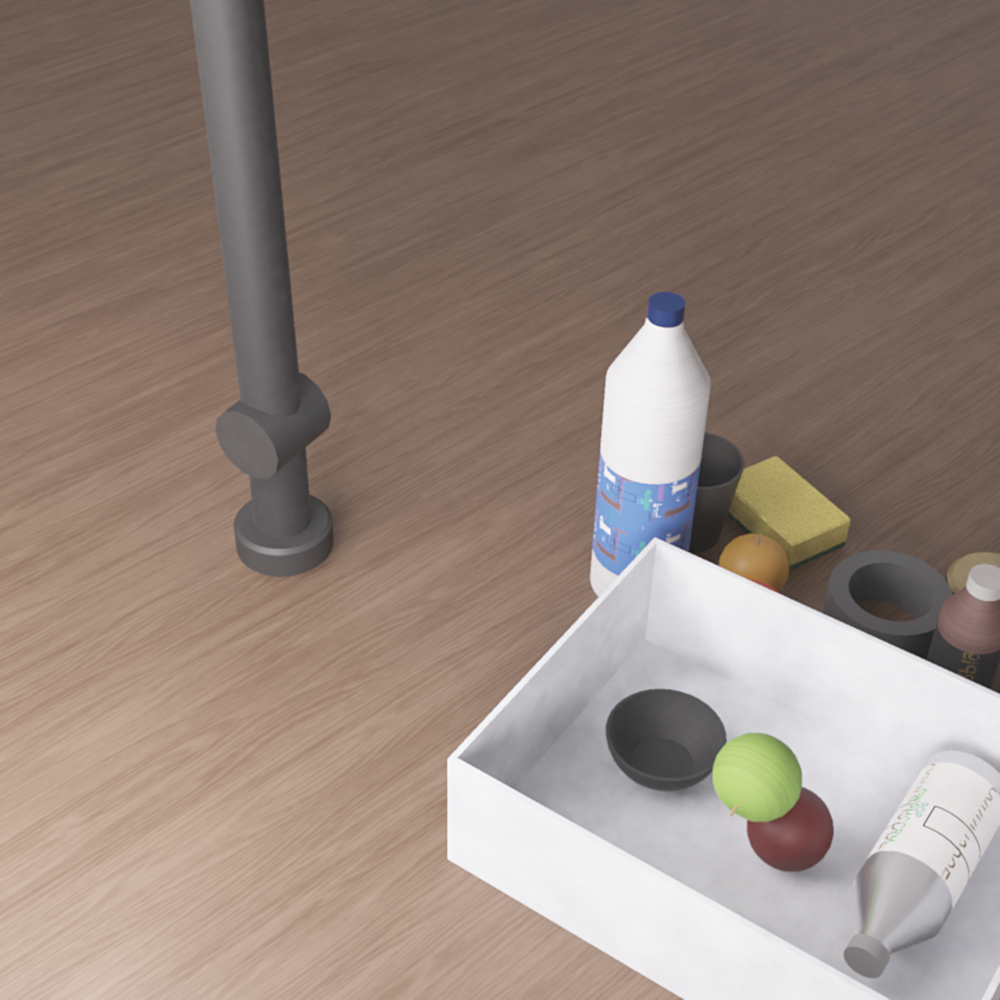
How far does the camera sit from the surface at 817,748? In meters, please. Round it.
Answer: The estimated depth of the surface at 817,748 from the camera is 1.3 m.
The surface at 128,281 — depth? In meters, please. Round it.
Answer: The photo places the surface at 128,281 at a depth of 1.8 m.
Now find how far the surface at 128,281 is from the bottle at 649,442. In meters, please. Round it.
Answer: As the crow flies, the bottle at 649,442 to the surface at 128,281 is 0.8 m.
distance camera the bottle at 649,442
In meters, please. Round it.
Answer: The photo places the bottle at 649,442 at a depth of 1.3 m.
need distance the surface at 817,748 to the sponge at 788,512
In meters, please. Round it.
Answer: The real-world distance between the surface at 817,748 and the sponge at 788,512 is approximately 0.3 m.
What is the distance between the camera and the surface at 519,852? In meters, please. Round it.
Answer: In this image, the depth of the surface at 519,852 is roughly 1.2 m.
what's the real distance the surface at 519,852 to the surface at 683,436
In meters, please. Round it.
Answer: In the real scene, the surface at 519,852 and the surface at 683,436 are separated by 0.4 m, point to point.
